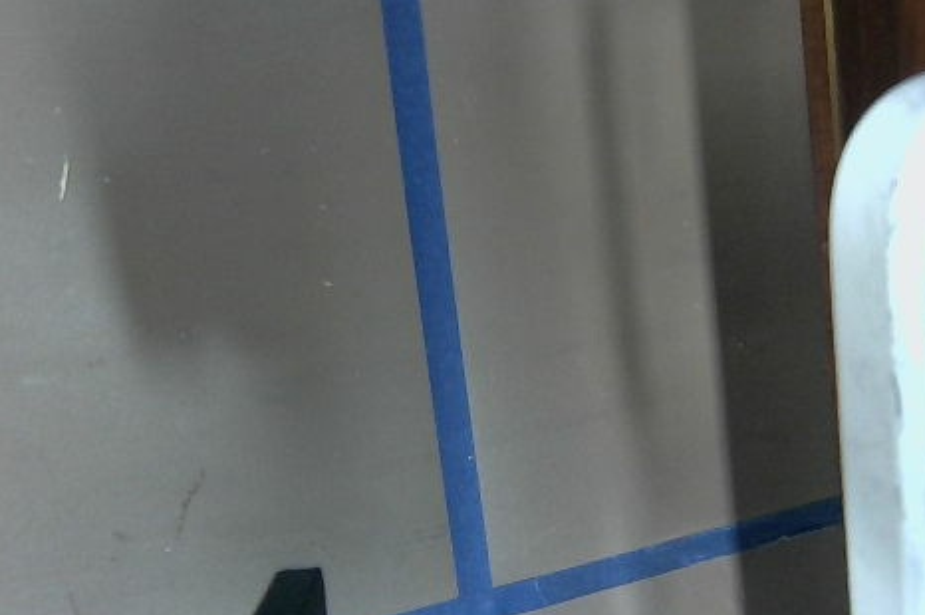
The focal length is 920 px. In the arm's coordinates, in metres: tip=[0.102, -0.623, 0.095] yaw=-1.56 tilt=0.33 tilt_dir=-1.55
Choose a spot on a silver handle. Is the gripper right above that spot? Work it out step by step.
Silver handle: pixel (890, 368)
Going straight down, the gripper lands at: (460, 427)
Error right in the image ≈ 0.028 m
Error up in the image ≈ 0.044 m
Image right, in the arm's axes = (cos(yaw), sin(yaw)) = (cos(-1.56), sin(-1.56)) = (0.011, -1.000)
Image up, in the arm's axes = (-sin(yaw), cos(yaw)) = (1.000, 0.011)
Move = error right * image right + error up * image up = 0.028 * (0.011, -1.000) + 0.044 * (1.000, 0.011) = (0.044, -0.028) m
Target = tip + move = (0.102, -0.623) + (0.044, -0.028) = (0.146, -0.651) m
Length of the move = sqrt(0.044^2 + (-0.028)^2) = 0.052 m
Lined up (within 0.02 m)? 0.052 >= 0.02, so no
